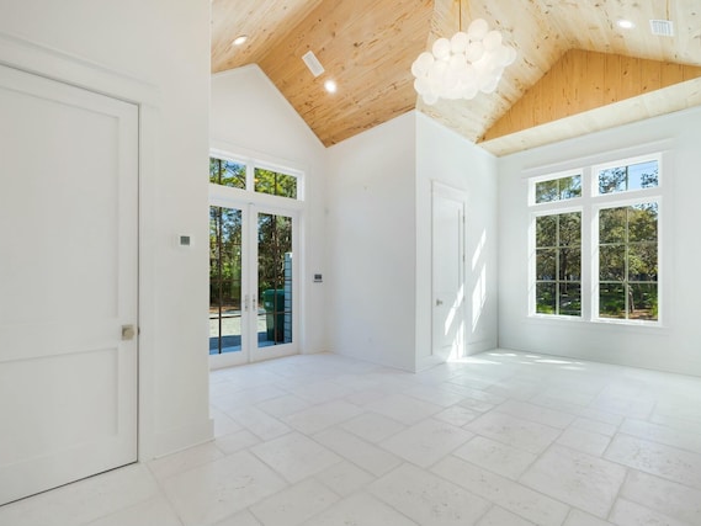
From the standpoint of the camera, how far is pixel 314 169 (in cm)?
560

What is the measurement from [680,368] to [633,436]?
2486 millimetres

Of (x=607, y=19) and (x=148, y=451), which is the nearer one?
(x=148, y=451)

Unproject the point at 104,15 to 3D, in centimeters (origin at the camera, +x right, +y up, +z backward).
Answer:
(-154, 155, -218)

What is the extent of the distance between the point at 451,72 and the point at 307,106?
2.89m

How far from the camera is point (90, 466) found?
2.13m

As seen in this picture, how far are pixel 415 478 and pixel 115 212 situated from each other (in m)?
2.51

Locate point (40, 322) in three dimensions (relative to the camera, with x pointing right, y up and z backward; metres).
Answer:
(-1.77, -0.34, -1.98)

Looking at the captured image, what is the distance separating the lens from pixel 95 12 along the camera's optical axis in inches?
84.4

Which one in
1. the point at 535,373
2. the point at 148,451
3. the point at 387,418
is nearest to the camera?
the point at 148,451

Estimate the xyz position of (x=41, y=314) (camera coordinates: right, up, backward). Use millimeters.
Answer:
(-1774, -296, -1987)

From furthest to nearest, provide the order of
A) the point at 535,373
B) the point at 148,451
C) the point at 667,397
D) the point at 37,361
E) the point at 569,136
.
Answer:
1. the point at 569,136
2. the point at 535,373
3. the point at 667,397
4. the point at 148,451
5. the point at 37,361

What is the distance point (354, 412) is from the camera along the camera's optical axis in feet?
10.4

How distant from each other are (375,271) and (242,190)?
2134mm

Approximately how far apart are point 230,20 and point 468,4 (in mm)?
2393

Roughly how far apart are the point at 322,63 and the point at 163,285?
3.48m

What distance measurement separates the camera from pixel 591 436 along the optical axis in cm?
275

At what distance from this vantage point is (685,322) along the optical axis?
4.39m

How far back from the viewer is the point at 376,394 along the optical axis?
3.63 m

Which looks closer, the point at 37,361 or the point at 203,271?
the point at 37,361

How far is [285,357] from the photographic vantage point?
5.16m

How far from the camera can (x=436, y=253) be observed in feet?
15.9

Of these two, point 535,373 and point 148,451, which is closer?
point 148,451
